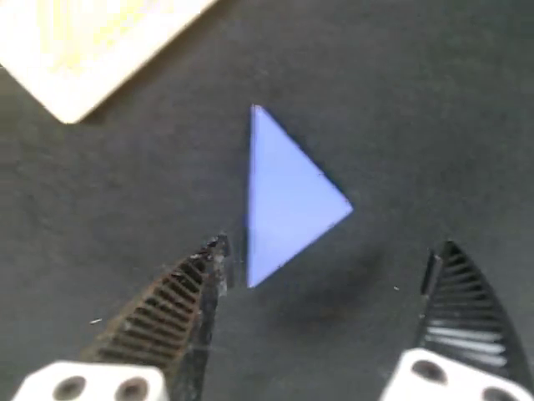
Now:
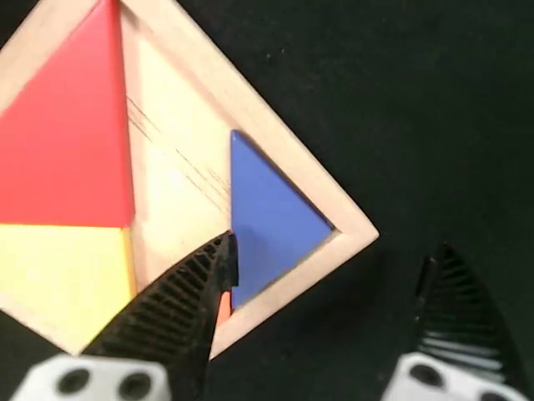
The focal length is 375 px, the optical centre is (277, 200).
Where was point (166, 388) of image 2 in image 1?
on the gripper
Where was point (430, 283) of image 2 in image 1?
on the gripper
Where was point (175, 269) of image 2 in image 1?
on the gripper
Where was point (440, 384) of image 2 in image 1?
on the gripper
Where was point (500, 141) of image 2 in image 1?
out of view
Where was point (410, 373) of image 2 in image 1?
on the gripper
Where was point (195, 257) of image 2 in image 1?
on the gripper
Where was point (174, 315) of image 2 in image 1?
on the gripper
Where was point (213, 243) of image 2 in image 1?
on the gripper
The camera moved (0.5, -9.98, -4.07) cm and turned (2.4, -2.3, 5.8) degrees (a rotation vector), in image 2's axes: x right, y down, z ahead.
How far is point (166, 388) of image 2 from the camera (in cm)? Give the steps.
Same point in image 1: it moves with the camera, so can't triangulate
Estimated depth ~ 7.3 cm
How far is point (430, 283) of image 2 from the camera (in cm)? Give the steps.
Same point in image 1: it moves with the camera, so can't triangulate
Estimated depth ~ 10.3 cm
